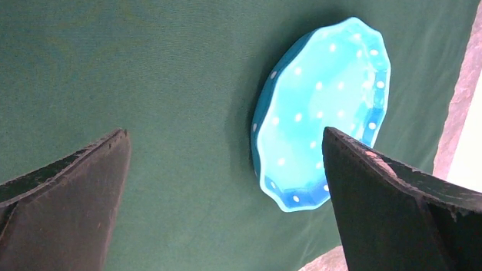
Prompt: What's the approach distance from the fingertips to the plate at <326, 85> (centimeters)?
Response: 13.4

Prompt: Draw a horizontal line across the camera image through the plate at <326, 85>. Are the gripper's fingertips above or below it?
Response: below

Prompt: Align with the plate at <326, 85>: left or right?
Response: right

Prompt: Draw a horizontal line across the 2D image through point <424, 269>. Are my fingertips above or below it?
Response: above

